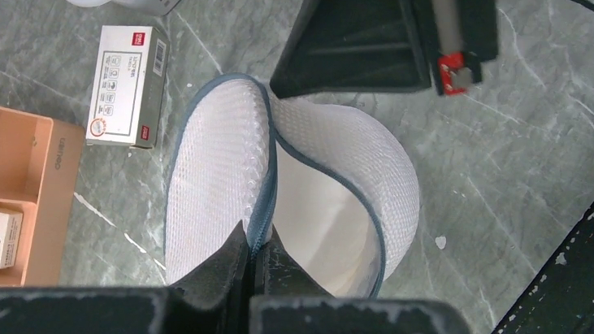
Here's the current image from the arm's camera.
### What forward advance puts the fingertips level with the small white box at [0, 231] in centimeters?
9.4 cm

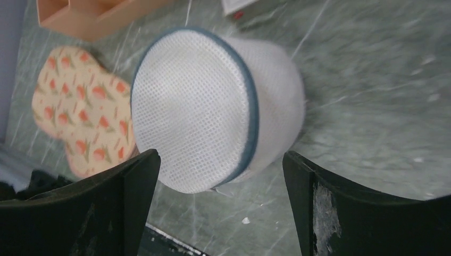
### What forward advance puts the fingertips level with the laundry bag at [218, 102] in centimeters?
6.6 cm

